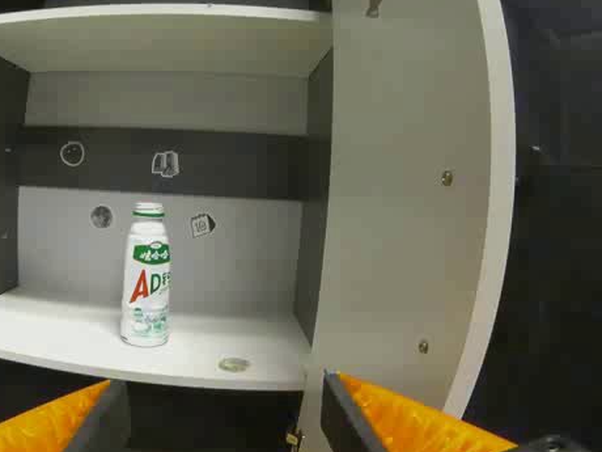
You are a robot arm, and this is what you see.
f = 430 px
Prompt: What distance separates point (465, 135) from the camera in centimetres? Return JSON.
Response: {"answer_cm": 19}

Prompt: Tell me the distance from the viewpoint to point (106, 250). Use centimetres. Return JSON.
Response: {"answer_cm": 67}

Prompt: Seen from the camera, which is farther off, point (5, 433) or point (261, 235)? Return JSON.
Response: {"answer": "point (261, 235)"}

